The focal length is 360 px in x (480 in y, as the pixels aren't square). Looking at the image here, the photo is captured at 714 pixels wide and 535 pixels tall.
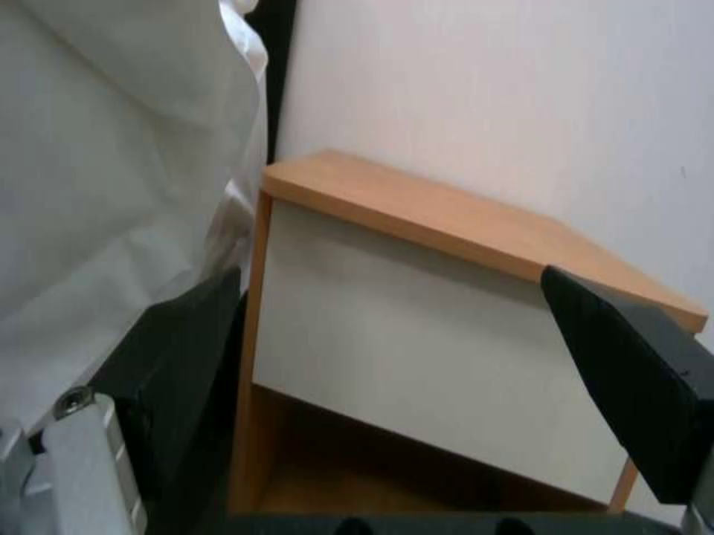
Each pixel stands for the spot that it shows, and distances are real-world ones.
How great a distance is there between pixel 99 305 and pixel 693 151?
29.39 inches

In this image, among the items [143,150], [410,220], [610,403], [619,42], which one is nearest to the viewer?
[610,403]

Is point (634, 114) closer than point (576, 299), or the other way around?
point (576, 299)

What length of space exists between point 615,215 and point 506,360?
0.415 m

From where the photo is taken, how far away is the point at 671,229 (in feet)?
1.866

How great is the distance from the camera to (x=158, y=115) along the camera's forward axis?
0.557ft

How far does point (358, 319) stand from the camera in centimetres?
31.8

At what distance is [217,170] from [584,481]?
35.9 centimetres

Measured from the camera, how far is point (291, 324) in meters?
0.331

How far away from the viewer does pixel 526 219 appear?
48.9cm

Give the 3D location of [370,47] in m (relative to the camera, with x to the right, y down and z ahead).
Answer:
(0.020, -0.265, 0.578)

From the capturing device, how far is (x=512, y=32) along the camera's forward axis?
55.0 cm

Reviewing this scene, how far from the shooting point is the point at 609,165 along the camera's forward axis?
56.5 centimetres

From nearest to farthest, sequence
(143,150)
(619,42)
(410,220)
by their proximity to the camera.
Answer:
1. (143,150)
2. (410,220)
3. (619,42)

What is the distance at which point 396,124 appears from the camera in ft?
1.967

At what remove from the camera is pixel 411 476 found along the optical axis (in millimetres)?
634

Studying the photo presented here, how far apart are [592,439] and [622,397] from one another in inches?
10.98

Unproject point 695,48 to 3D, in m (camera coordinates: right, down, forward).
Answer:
(0.484, -0.236, 0.515)

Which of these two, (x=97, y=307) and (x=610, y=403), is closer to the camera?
(x=610, y=403)

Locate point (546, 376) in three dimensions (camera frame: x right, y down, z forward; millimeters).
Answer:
(159, 68, 305)

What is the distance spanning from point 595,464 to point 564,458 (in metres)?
0.026

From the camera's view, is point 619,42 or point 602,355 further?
point 619,42

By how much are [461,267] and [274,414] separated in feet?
1.037
